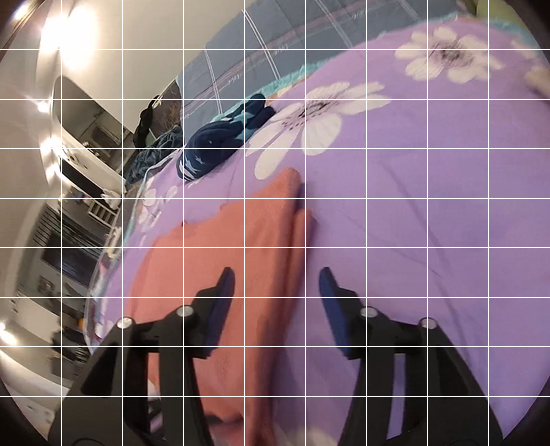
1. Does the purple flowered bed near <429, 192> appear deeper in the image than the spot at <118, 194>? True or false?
False.
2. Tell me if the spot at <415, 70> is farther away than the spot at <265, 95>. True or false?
False.
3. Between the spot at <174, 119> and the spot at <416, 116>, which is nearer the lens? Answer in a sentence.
That's the spot at <416, 116>.
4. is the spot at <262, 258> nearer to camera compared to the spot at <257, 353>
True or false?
False.
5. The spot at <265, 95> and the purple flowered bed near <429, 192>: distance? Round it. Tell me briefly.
Straight line: 77 centimeters.
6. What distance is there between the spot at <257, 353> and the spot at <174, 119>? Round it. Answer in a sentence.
It comes to 139 centimeters.
